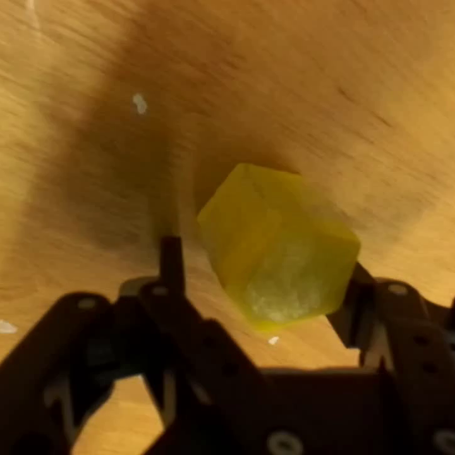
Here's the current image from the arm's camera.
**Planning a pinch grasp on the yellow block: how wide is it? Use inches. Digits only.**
2.1

